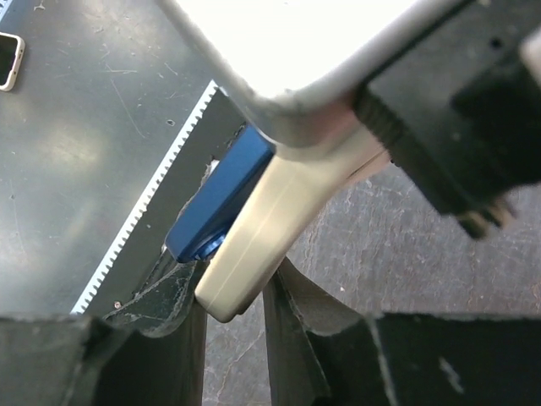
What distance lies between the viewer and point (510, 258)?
421 mm

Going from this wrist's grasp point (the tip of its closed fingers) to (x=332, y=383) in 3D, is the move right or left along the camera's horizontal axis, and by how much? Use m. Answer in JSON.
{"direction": "right", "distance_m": 0.024}

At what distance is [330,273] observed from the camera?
440mm

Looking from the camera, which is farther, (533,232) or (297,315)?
(533,232)

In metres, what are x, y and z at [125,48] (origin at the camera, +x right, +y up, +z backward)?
(-0.199, 0.211, -0.481)

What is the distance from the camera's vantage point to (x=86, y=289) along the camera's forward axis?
467 millimetres

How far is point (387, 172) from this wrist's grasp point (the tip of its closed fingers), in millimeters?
333

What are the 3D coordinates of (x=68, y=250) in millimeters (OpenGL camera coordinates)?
(-275, -65, -473)

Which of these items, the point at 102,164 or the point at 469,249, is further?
the point at 102,164

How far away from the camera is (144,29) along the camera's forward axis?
0.479 metres

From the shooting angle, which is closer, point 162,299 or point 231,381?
point 162,299

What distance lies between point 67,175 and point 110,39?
7.79 inches

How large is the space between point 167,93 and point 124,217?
17.4 centimetres

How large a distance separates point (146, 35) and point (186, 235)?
0.471 metres

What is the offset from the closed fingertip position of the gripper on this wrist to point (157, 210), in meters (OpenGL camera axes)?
(-0.131, 0.009, -0.313)

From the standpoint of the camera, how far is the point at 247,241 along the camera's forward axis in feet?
0.250

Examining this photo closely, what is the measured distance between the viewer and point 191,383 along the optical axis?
9.6 cm

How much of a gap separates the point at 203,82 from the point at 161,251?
22.6 cm

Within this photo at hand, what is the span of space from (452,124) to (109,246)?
48.9 centimetres

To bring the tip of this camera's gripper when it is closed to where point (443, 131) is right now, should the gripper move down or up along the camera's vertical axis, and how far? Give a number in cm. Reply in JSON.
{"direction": "up", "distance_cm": 2.7}

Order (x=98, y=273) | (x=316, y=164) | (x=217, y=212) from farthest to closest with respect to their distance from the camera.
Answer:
(x=98, y=273), (x=217, y=212), (x=316, y=164)

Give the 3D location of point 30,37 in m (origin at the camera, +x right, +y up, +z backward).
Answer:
(-0.349, 0.241, -0.497)

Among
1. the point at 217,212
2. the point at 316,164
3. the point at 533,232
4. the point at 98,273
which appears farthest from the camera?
the point at 98,273

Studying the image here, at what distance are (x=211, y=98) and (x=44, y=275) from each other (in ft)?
1.093

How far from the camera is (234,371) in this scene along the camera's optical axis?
0.444 m

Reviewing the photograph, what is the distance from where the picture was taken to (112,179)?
47.2cm

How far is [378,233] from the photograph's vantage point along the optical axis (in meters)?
0.437
